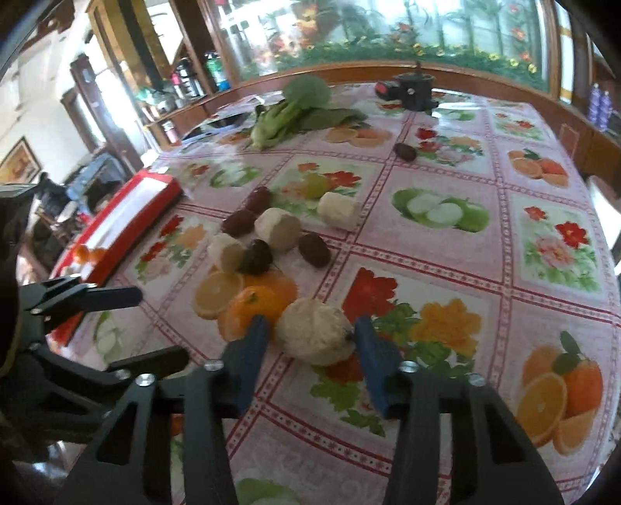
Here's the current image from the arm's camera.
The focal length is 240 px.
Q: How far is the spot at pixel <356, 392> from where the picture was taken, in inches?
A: ~4.4 in
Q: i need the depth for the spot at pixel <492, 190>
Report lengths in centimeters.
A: ~16.7 cm
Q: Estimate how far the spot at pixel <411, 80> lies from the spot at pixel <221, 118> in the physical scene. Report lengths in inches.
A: ~18.3 in
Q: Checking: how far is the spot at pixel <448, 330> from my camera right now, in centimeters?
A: ~11.7 cm
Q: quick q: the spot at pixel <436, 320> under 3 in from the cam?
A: Nope
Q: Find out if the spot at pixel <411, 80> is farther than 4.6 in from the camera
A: Yep
